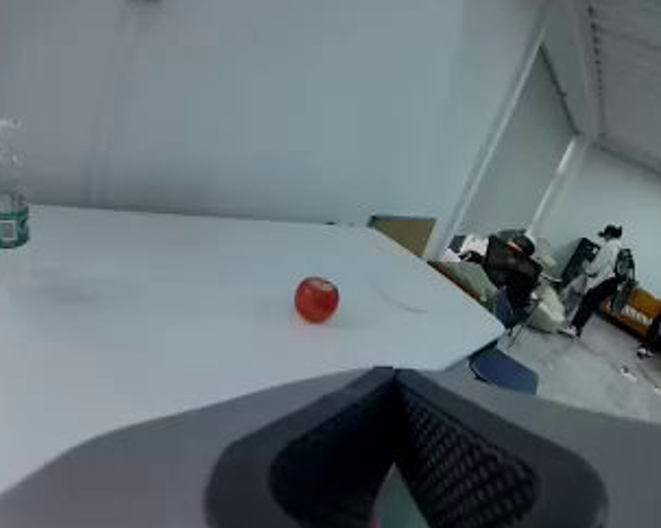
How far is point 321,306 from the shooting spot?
580 mm

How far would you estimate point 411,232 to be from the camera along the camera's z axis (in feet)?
5.668

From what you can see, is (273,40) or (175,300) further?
(273,40)

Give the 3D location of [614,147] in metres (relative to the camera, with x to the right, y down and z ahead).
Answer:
(4.603, -1.820, 3.908)

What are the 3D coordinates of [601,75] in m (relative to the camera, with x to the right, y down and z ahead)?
(2.824, -1.965, 2.376)

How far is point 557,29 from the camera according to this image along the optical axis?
5.569 feet

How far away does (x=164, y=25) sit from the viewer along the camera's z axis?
22.65 inches

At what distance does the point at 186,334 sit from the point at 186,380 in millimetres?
83

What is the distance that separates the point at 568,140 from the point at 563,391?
3.829m

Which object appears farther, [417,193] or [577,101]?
[577,101]

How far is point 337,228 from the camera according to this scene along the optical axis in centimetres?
106.1

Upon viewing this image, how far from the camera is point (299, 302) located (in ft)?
1.921

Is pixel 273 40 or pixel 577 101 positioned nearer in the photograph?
pixel 273 40

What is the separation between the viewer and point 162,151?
0.743 m

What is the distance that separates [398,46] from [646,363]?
5.100 meters

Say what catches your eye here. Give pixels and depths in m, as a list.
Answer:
- apple [315, 302]: 0.578 m

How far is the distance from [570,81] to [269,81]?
3401 mm

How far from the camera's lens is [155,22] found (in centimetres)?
56.3
